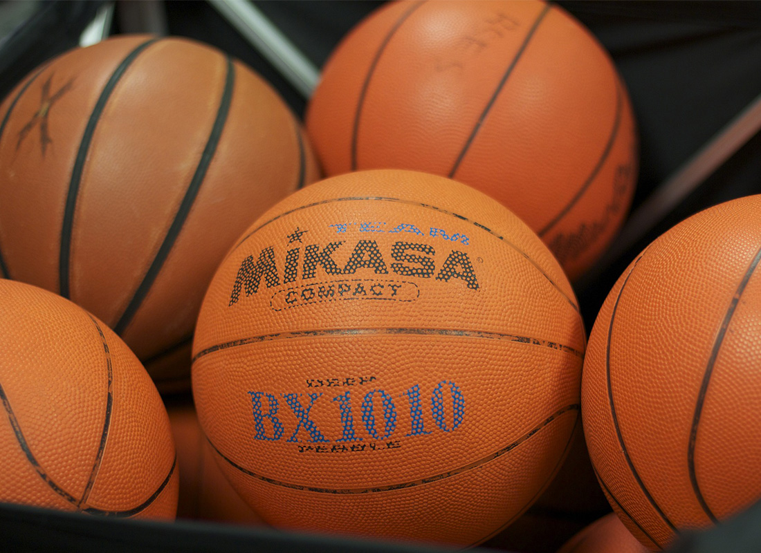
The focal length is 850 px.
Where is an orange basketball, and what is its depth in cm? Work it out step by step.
Pixel: (390, 362)
Endpoints: (196, 341), (579, 380)
Apparent size = √((579 − 196)² + (380 − 341)²) = 385 px
Physical size ≈ 22.9 cm
Depth = focal length × physical size / apparent size = 850 × 22.9 / 385 = 50.6 cm
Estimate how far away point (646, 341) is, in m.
0.480
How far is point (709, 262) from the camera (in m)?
0.477
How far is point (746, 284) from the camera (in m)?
0.459
